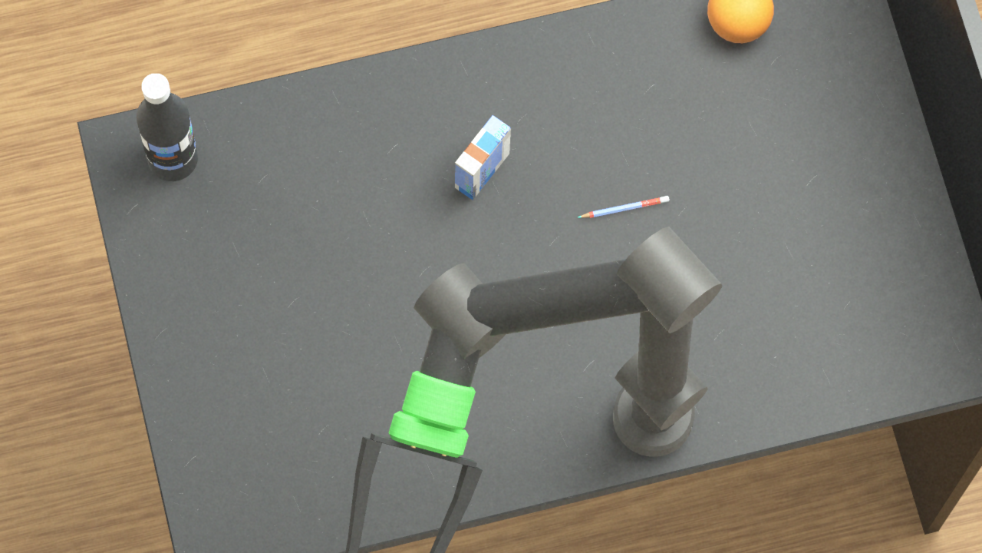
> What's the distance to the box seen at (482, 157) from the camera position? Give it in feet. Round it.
12 feet
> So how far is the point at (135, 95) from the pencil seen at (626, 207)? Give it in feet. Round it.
3 feet
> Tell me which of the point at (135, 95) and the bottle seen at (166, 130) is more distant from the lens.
The point at (135, 95)
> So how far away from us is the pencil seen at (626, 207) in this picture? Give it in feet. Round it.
12 feet
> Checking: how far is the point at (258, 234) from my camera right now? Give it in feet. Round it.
12 feet
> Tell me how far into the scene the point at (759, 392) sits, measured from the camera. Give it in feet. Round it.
12 feet
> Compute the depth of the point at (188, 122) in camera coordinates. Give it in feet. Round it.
12 feet
